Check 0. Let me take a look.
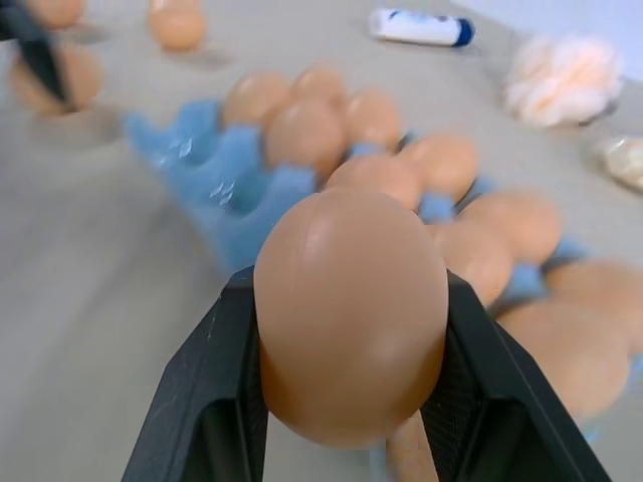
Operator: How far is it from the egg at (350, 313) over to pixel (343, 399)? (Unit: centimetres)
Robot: 1.4 cm
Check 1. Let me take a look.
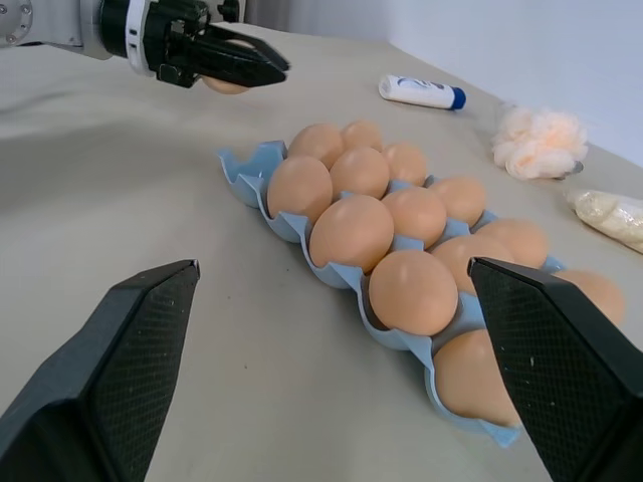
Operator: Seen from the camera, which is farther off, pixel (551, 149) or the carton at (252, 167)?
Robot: pixel (551, 149)
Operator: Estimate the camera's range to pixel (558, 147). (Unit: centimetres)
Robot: 44.1 cm
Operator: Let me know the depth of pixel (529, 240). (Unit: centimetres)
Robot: 24.7 cm
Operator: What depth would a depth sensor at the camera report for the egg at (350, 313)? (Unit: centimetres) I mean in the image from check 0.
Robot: 6.3 cm
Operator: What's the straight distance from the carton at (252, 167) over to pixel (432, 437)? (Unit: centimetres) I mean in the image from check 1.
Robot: 20.6 cm
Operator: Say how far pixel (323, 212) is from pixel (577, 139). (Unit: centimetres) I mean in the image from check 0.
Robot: 39.4 cm
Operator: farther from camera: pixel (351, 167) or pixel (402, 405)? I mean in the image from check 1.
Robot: pixel (351, 167)
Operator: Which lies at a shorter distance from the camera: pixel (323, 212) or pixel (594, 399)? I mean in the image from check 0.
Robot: pixel (323, 212)
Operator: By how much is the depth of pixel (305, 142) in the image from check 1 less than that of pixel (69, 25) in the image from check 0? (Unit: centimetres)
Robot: 6.6 cm
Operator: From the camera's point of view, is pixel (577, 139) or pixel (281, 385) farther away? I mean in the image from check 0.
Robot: pixel (577, 139)
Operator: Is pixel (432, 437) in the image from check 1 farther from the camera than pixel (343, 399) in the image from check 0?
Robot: yes
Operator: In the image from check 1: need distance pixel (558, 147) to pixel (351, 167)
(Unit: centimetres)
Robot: 30.4 cm
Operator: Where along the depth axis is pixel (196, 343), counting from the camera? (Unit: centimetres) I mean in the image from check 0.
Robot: 6.3 cm
